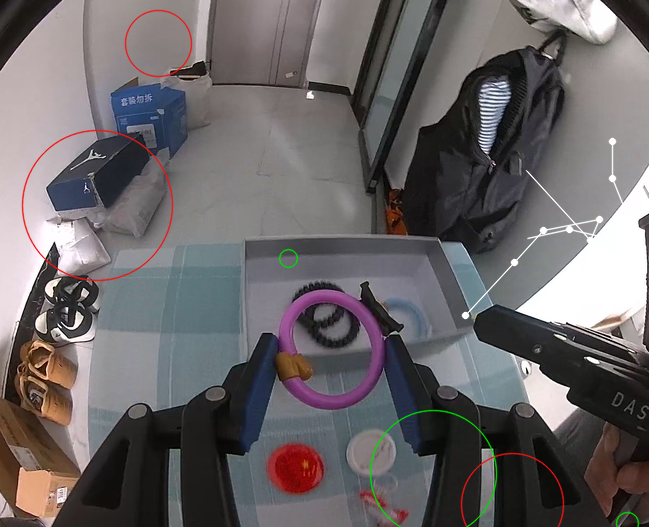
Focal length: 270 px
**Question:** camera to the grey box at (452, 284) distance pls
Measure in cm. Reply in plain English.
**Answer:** Its depth is about 23cm.

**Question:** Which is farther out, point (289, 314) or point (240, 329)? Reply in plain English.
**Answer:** Point (240, 329) is deeper.

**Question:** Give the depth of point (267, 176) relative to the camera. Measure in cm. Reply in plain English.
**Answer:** 108cm from the camera.

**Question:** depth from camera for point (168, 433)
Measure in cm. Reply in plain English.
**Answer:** That's 6cm.

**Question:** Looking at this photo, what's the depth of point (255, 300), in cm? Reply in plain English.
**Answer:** Roughly 24cm from the viewpoint.

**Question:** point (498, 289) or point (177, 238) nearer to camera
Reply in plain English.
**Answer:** Point (498, 289) is in front.

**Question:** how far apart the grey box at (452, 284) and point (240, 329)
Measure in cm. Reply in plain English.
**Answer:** Best guess: 20cm.

